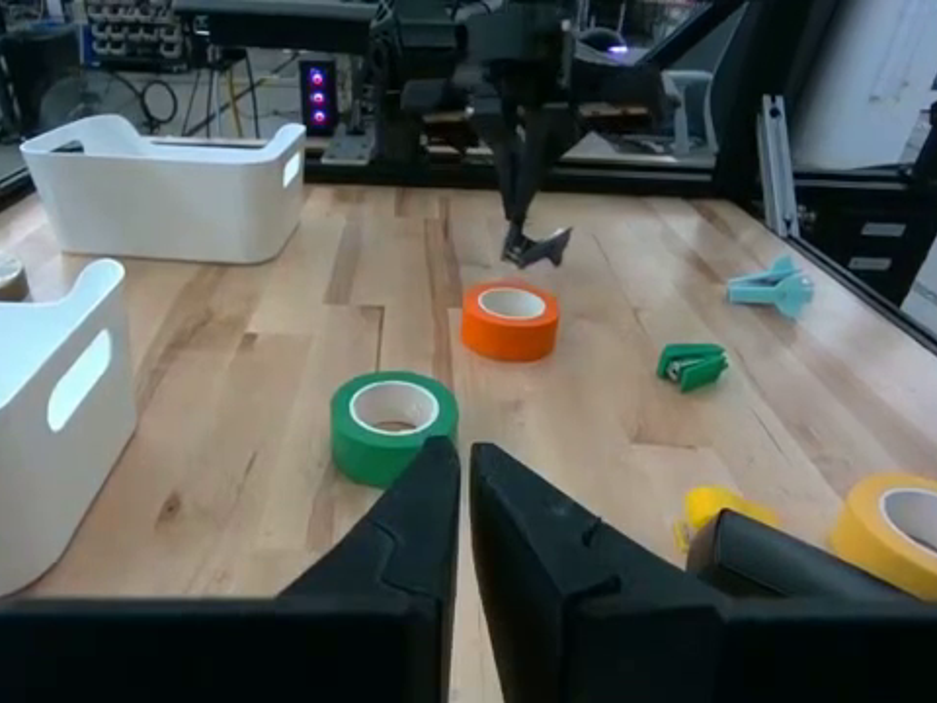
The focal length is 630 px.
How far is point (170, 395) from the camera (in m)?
0.344
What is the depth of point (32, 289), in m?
0.448
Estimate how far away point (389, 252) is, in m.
0.527
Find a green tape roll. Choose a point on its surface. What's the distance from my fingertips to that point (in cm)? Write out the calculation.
Where the fingertips would meet: pixel (464, 468), depth ≈ 11.0 cm
Green tape roll: pixel (393, 407), depth ≈ 32.1 cm
Ahead = object depth - fingertip depth = 32.1 - 11.0 = 21.1 cm
Right of the fingertips ≈ -1.6 cm
Down from the fingertips ≈ 0.6 cm
Distance = √(ahead² + right² + down²) = √(21.1² + (-1.6)² + 0.6²) = 21.2 cm
